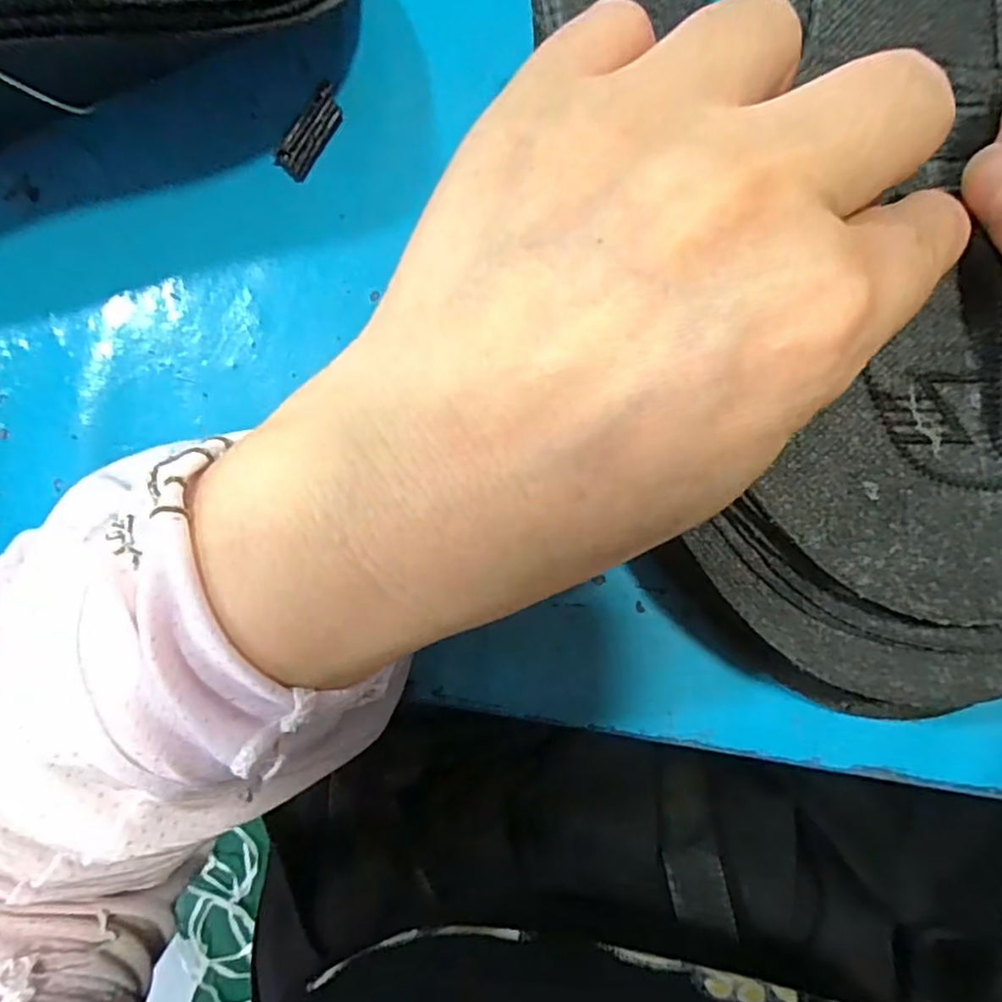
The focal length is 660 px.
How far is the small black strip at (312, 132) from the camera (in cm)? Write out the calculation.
Opposite edges: (333, 89), (282, 170)
Real size ~ 3.1 cm
Size in the image = sqrt((333 - 282)**2 + (170 - 89)**2) = 96 px
Distance from the camera = focal length * real size / size in the image = 660 * 3.1 / 96 = 21.3 cm
